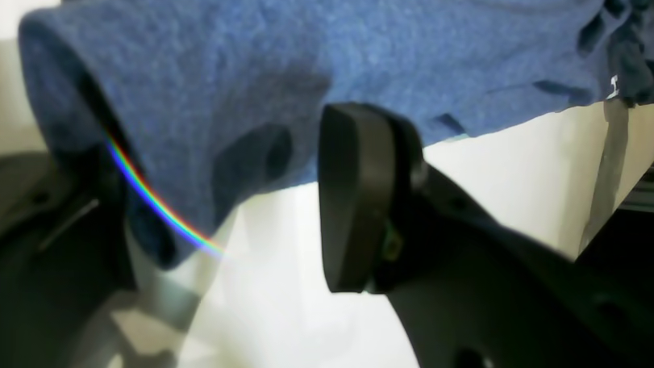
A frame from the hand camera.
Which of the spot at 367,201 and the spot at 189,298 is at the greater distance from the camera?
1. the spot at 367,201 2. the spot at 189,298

2

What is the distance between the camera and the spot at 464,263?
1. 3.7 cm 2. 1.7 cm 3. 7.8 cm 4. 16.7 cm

3

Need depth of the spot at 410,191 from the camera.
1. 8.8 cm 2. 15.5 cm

1

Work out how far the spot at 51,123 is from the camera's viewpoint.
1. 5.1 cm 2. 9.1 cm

2

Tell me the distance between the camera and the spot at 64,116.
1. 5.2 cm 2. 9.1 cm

2

